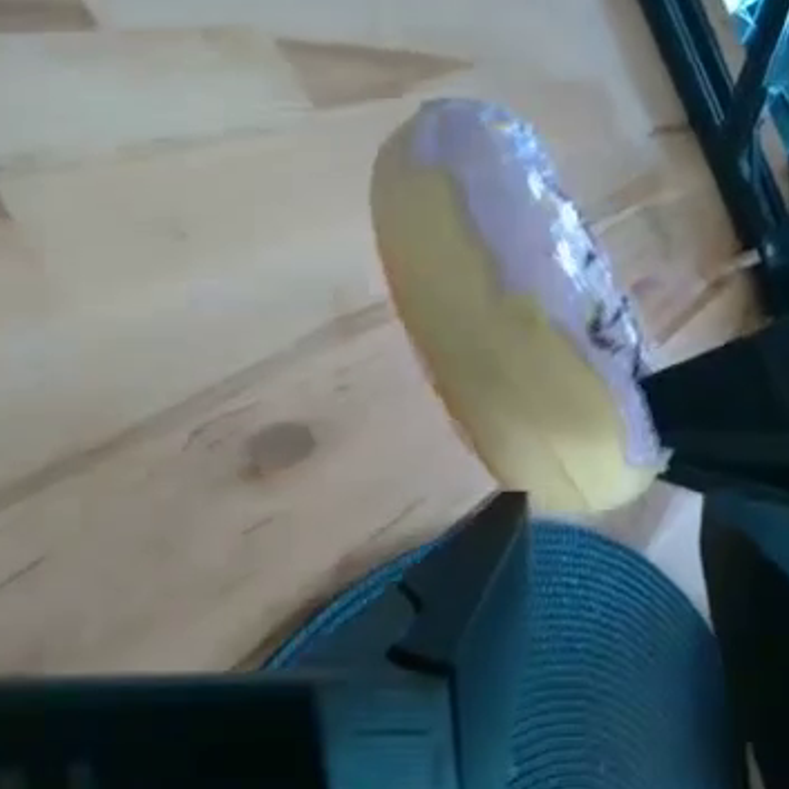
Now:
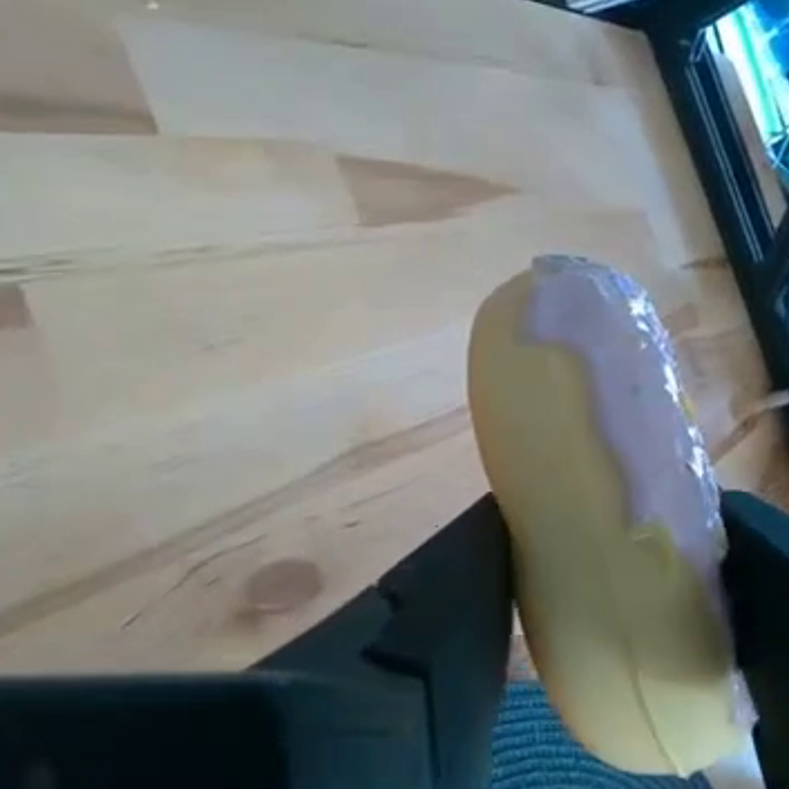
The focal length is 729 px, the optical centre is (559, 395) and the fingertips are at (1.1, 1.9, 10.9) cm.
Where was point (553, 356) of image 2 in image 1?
[434, 179]
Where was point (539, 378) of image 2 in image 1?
[425, 199]
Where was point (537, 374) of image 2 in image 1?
[423, 196]
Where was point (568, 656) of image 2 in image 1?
[499, 440]
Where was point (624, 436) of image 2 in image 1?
[494, 234]
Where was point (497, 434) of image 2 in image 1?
[396, 252]
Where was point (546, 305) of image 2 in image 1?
[427, 137]
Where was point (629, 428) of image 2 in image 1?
[498, 227]
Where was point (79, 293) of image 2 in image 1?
[49, 188]
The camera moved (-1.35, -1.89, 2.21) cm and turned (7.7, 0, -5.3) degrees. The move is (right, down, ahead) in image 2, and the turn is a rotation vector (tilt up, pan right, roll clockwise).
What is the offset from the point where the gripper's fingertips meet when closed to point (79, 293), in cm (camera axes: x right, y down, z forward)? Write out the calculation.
Match in image 1: (49, 188)
Lens distortion: small
Without the rotation = (49, 188) rotated by (-7.7, 0, 5.3) degrees = (82, 246)
Parallax in y = 246 − 293 = -47 px
Pixels from centre = 246 − 395 = -149 px
Depth = (focal length × move down − pixels from centre × move ahead) / parallax = (729 × (-1.89) − (-149) × 2.21) / (-47) = (-1377.81 − (-329.29)) / (-47) = -1048.52 / (-47) = 22.3 cm
Right of the camera ≈ -14.9 cm
Down from the camera ≈ -3.2 cm
From the fingertips = (right, down, depth) − fingertips = (-14.9, -3.2, 22.3) − (1.1, 1.9, 10.9) = (-16.0, -5.1, 11.4) cm
Between the fingers? no
